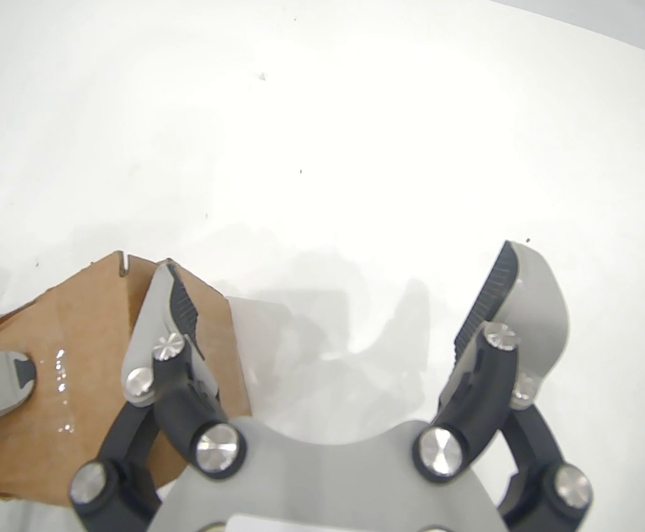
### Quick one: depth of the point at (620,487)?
From the viewpoint of this photo, the point at (620,487) is 16 centimeters away.

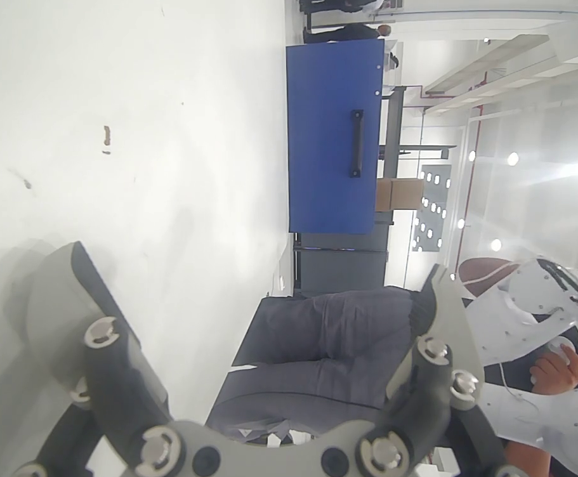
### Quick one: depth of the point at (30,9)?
From the viewpoint of this photo, the point at (30,9) is 9 centimeters away.

